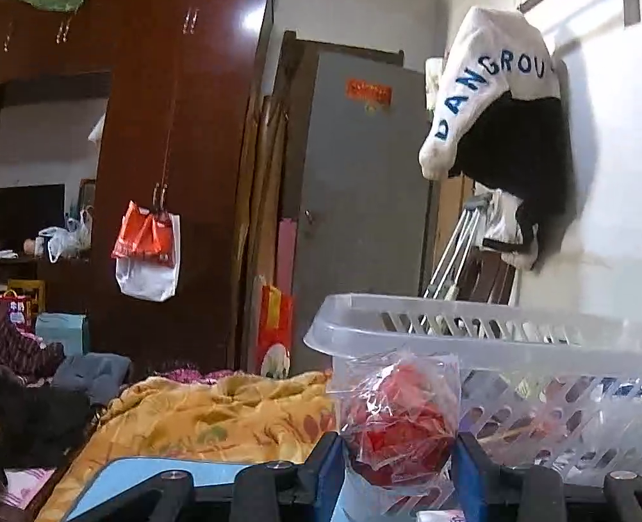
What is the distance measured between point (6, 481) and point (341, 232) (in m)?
2.30

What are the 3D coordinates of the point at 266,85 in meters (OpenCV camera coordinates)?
(-0.373, -1.120, 2.896)

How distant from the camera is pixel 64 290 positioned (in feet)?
7.67

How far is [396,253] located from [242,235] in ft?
3.02

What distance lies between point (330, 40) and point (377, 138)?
2.597ft

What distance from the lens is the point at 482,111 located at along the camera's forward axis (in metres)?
1.21

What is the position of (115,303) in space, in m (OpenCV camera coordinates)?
(-1.093, 0.189, 2.358)

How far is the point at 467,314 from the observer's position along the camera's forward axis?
1.346 feet

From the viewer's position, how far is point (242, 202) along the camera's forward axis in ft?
8.32

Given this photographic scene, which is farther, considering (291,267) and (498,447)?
(291,267)

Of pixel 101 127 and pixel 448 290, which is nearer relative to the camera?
pixel 448 290

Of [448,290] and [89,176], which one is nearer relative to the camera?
[448,290]

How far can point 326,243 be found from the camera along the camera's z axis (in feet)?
9.19

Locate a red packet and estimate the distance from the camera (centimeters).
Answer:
(402, 425), 12.7 centimeters

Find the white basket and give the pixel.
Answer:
(531,329)

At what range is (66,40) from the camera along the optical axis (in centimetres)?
228.2

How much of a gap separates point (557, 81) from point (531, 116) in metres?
0.23

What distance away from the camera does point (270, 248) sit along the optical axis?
9.077 feet

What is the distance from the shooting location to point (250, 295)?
2.63m
